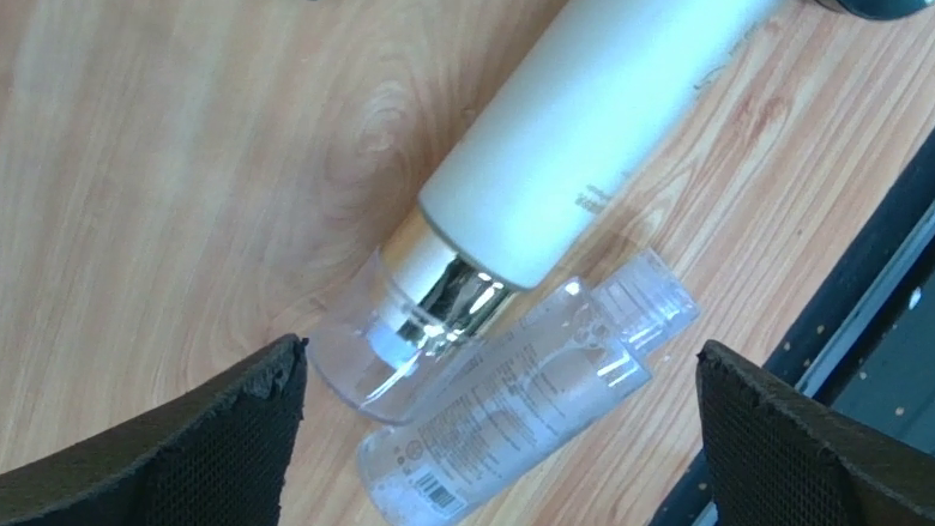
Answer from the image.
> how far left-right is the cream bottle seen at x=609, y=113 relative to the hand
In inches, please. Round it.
1 in right
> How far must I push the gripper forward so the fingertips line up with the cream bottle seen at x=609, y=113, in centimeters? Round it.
7 cm
